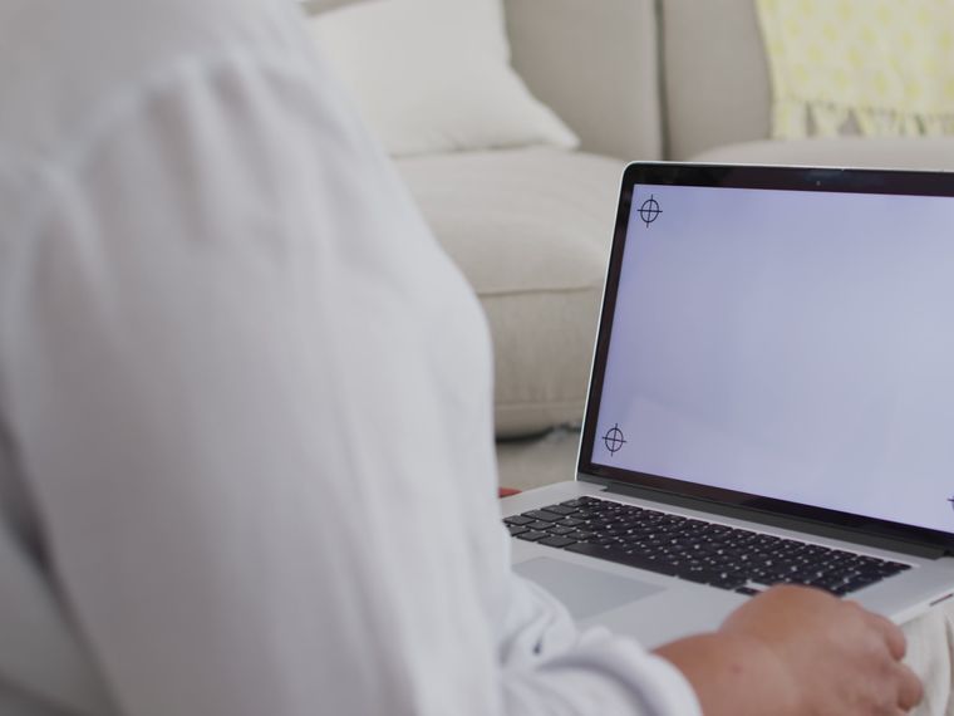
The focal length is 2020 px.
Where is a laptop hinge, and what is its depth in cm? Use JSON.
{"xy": [776, 520], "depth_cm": 145.3}
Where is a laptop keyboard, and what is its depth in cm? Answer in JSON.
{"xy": [694, 547], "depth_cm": 140.3}
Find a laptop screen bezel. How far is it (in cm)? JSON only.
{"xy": [862, 187], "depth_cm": 147.5}
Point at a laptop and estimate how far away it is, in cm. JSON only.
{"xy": [797, 395], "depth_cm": 146.1}
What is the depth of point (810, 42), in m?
3.617
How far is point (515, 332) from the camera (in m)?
2.650
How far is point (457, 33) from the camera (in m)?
3.496
